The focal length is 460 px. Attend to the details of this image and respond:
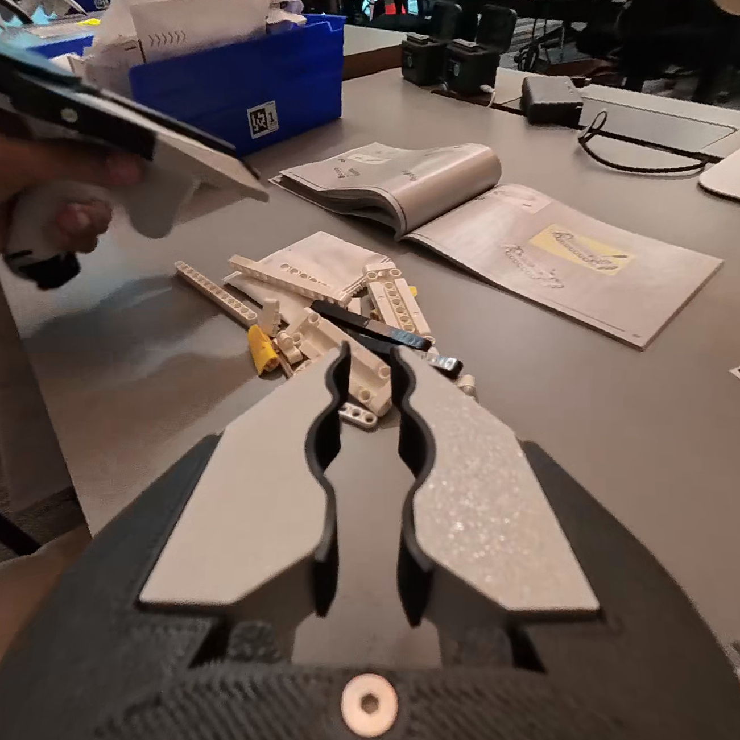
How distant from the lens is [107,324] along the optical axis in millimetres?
308

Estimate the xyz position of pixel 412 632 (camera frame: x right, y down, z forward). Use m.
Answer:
(0.016, 0.095, 0.161)

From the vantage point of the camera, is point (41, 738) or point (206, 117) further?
point (206, 117)

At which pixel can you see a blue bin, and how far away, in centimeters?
(252, 79), 49.1 centimeters

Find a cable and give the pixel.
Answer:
(642, 149)

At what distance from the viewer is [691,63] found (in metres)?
1.736

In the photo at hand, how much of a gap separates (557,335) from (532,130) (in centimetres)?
37.8

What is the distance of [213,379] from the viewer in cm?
26.4

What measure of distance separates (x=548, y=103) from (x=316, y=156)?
27.5 cm

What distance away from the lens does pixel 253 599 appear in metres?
0.063

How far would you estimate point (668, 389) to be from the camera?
238 mm

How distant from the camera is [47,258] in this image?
28.0 centimetres

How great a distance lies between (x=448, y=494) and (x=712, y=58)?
2.245 m

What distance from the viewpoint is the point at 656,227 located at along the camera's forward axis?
1.188 ft

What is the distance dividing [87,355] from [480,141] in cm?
45.5

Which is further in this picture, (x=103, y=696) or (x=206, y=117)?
(x=206, y=117)

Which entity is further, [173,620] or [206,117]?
[206,117]

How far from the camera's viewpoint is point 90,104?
22.4 cm

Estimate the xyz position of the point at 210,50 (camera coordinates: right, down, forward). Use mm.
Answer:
(-149, -297, 444)

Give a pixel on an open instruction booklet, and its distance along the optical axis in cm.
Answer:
(493, 232), 35.5 cm
